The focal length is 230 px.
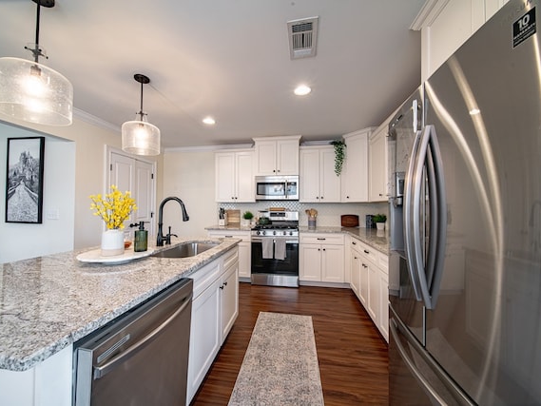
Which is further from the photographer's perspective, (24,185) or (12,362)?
(24,185)

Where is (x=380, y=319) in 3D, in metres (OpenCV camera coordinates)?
(1.06, 1.12, 2.21)

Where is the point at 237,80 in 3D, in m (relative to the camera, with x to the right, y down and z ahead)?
(-0.32, -1.17, 2.16)

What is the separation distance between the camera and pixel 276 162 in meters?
3.98

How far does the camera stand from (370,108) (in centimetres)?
283

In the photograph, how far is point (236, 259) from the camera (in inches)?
92.0

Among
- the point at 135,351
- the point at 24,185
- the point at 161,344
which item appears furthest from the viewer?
the point at 24,185

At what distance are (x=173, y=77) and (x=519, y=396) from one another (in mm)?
2720

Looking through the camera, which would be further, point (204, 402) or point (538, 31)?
point (204, 402)

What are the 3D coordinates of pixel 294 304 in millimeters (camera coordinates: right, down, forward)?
(307, 1347, 3003)

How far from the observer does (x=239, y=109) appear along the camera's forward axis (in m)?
2.84

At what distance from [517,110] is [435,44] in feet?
3.32

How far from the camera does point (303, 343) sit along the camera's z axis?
7.00ft

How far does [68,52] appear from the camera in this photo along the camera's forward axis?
5.74ft

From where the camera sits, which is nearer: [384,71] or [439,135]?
[439,135]

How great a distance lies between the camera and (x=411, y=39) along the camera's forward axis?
1.63 metres

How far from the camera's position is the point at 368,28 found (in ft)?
5.03

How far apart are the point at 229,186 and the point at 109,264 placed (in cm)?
299

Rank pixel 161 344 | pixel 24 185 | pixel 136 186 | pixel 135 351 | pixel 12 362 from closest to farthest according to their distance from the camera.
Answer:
pixel 12 362, pixel 135 351, pixel 161 344, pixel 24 185, pixel 136 186

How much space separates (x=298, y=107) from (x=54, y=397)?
2915 mm

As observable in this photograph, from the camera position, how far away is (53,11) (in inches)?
54.1

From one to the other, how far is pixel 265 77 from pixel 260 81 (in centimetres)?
8

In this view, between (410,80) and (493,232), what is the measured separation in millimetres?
2056
